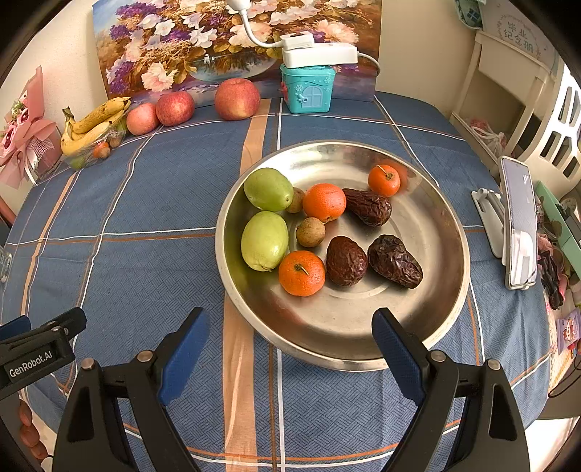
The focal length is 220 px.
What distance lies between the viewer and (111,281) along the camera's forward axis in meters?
0.186

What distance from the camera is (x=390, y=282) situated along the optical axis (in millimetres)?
183

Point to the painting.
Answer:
(225, 40)

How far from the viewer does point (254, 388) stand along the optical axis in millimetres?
144

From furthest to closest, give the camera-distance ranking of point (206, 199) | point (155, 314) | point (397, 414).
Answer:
point (206, 199)
point (155, 314)
point (397, 414)

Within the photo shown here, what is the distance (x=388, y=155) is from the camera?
0.724ft

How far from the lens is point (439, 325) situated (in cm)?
13.3

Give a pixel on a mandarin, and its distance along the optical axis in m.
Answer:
(301, 273), 0.161 m

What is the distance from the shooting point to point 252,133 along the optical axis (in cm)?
28.4

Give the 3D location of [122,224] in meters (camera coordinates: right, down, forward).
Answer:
(-0.210, -0.031, 0.222)

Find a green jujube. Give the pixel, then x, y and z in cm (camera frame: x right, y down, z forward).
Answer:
(264,240), at (-1.9, -0.6, 16.9)

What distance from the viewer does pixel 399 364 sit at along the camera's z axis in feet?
0.241

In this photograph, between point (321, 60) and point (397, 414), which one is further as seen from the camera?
point (321, 60)

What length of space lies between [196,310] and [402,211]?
8.56 inches

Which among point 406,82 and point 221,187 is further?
point 406,82

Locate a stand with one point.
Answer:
(489, 221)

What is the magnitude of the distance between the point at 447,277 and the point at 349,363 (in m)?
0.124

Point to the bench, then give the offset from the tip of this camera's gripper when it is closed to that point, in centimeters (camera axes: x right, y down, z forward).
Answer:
(153, 225), offset (-15.6, -6.3, 8.9)

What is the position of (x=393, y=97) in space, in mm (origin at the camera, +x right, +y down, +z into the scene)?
(237, -346, 381)

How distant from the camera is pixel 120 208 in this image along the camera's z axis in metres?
0.235

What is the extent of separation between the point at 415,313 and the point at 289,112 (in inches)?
13.74

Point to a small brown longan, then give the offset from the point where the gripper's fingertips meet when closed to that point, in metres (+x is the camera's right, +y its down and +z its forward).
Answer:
(311, 232), offset (0.017, -0.050, 0.055)

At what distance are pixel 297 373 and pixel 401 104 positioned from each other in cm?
51.5
